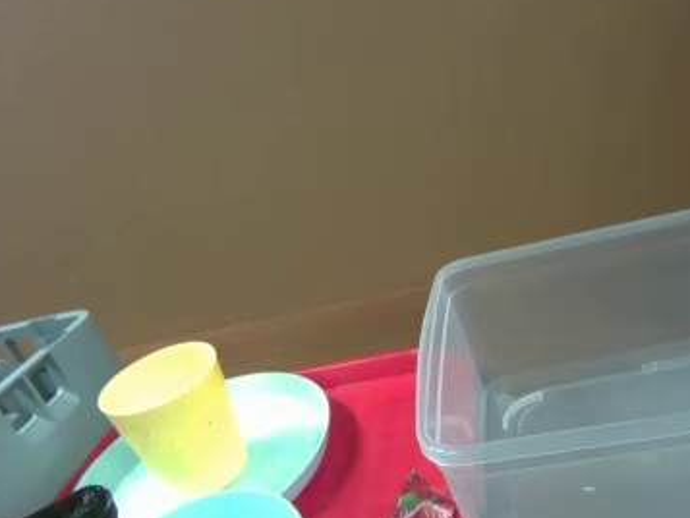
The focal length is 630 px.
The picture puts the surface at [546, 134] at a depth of 55.5 cm.
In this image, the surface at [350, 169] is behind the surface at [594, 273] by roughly 23.9 cm.
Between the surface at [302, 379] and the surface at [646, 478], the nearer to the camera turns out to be the surface at [646, 478].
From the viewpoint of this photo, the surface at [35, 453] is 45.3 cm away.
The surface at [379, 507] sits 35.8 cm from the camera.
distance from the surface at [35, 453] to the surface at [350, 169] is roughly 34.4 cm
